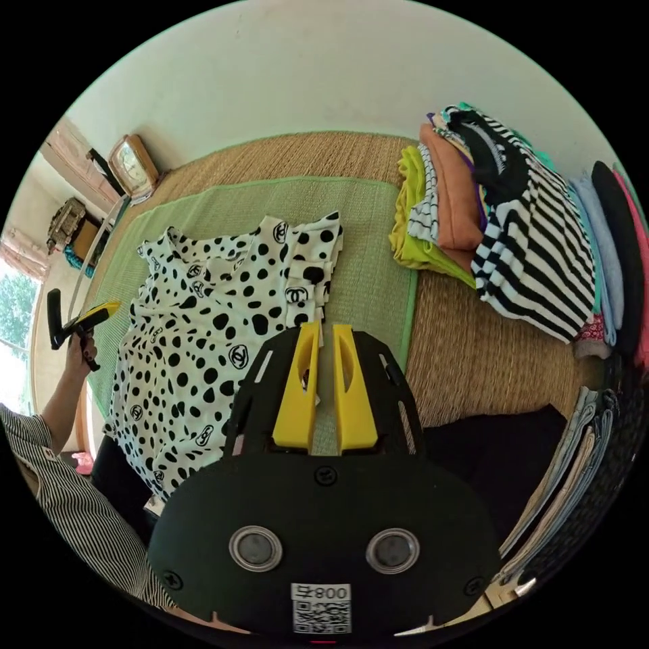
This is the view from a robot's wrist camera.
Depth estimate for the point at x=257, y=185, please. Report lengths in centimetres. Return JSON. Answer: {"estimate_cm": 35.9}
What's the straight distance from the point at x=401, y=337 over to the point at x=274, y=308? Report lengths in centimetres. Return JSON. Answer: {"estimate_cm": 18.4}
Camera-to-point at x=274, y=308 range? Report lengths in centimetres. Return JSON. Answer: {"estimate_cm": 27.1}
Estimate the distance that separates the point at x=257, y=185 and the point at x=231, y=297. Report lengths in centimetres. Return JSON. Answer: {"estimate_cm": 30.2}
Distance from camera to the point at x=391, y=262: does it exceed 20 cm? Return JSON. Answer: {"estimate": true}
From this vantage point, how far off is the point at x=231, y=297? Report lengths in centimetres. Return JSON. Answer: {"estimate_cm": 28.2}
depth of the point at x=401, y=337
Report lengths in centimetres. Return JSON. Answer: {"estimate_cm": 24.3}
